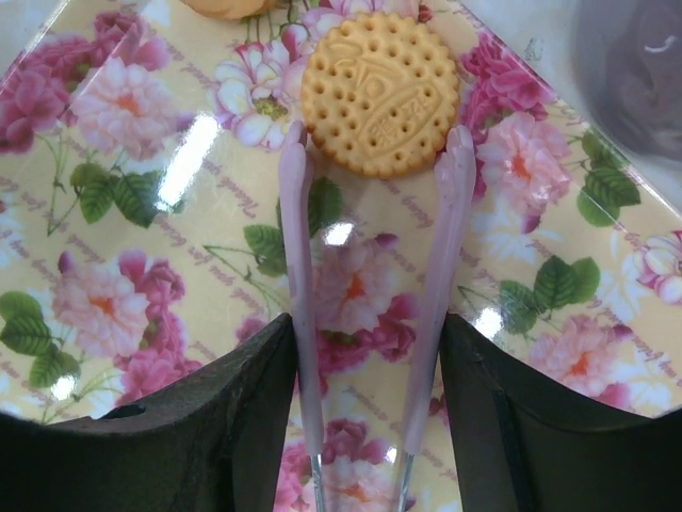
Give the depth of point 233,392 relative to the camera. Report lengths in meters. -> 0.087 meters
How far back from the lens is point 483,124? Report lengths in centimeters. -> 14.4 centimeters
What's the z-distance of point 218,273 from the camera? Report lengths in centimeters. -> 15.5 centimeters
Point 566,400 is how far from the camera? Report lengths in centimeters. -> 7.5 centimeters
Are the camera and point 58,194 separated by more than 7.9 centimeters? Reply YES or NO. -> YES
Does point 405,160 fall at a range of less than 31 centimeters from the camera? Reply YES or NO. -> YES
